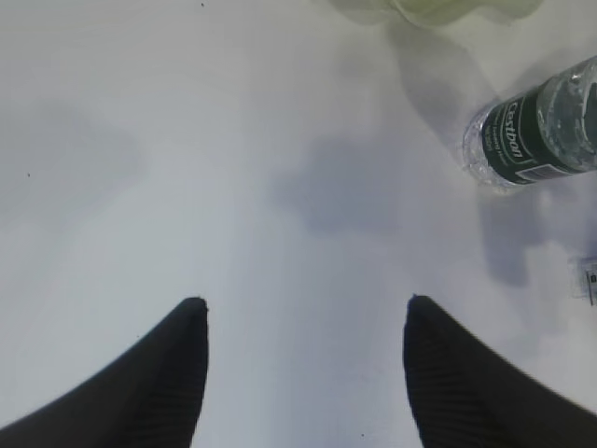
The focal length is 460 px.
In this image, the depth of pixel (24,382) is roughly 10.1 inches.
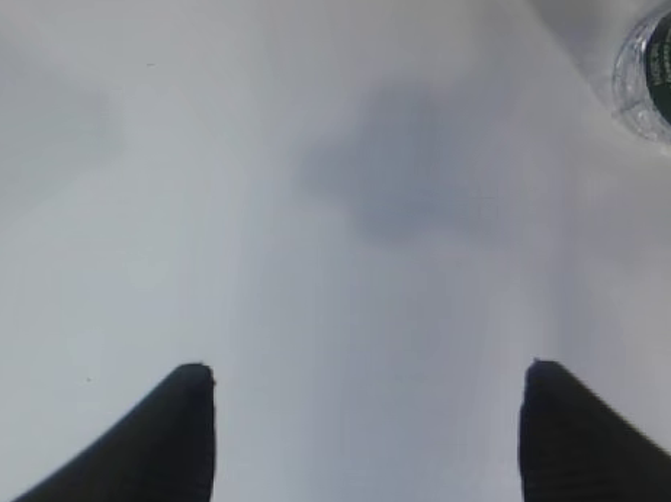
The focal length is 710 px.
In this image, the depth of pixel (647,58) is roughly 11.2 inches.
